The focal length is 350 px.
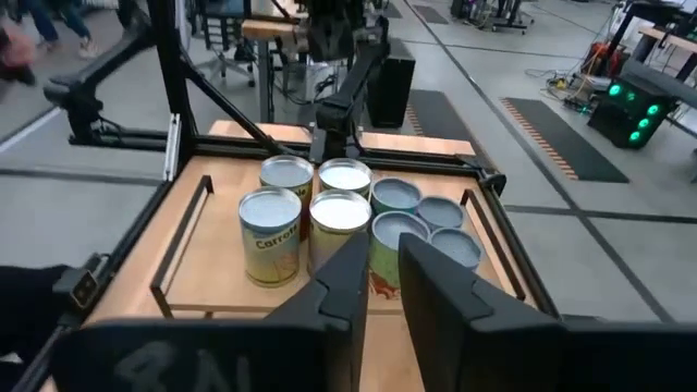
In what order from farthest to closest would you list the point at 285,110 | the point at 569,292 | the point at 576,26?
the point at 576,26, the point at 285,110, the point at 569,292

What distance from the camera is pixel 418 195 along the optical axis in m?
0.450

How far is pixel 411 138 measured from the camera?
1026 millimetres

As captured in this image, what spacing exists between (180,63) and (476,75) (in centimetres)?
401.3

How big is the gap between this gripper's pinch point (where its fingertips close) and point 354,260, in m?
0.027

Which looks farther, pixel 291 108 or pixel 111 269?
pixel 291 108

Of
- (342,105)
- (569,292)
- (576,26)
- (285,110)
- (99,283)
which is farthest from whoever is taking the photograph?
(576,26)

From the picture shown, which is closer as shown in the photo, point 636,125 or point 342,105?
point 342,105

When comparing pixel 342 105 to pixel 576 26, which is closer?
pixel 342 105

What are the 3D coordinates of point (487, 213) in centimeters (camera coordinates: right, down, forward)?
(31.4, 4.0, 78.5)

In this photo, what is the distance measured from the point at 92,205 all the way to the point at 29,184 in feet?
1.447

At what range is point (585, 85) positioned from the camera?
12.011ft

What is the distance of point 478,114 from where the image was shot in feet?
10.709

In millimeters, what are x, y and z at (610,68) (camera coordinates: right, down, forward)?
(2874, -1390, 3804)

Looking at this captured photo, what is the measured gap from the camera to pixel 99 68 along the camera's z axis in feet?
2.662

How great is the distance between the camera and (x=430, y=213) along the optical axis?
46.8 cm

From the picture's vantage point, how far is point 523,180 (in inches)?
97.87

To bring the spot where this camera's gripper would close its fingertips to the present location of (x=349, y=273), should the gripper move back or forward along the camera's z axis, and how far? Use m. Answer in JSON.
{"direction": "back", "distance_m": 0.030}

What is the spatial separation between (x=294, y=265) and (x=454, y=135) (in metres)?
2.695

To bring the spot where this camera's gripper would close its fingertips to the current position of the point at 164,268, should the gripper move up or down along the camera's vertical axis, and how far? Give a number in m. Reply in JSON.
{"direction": "down", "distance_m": 0.062}

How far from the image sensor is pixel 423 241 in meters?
0.101

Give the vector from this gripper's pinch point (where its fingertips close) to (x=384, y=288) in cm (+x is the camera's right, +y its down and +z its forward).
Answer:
(3.4, 8.7, 29.7)

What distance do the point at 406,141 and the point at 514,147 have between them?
2.199 m

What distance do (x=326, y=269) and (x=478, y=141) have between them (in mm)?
3017

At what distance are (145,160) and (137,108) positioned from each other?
66.5 cm

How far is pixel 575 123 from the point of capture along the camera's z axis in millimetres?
3325

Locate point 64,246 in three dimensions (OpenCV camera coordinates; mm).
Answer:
(-1339, 242, 1663)
